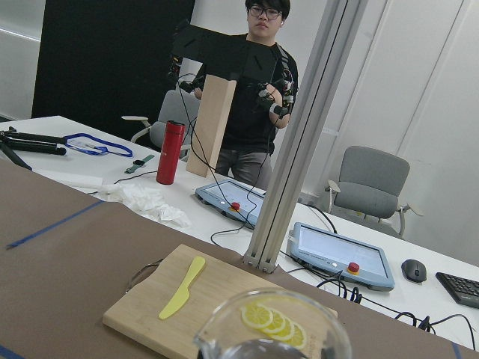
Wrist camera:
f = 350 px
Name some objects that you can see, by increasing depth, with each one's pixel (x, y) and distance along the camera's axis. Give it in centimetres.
wooden cutting board: [135, 315], 50.3 cm
yellow knife: [181, 295], 56.2 cm
blue tablet device: [365, 264], 101.4 cm
white crumpled plastic bag: [150, 203], 103.6 cm
black keyboard: [465, 292], 104.3 cm
black computer mouse: [415, 271], 106.3 cm
black tripod: [10, 140], 114.0 cm
red bottle: [174, 131], 117.0 cm
blue tablet device: [234, 200], 119.5 cm
green wristwatch: [138, 164], 133.8 cm
gray office chair: [371, 181], 229.8 cm

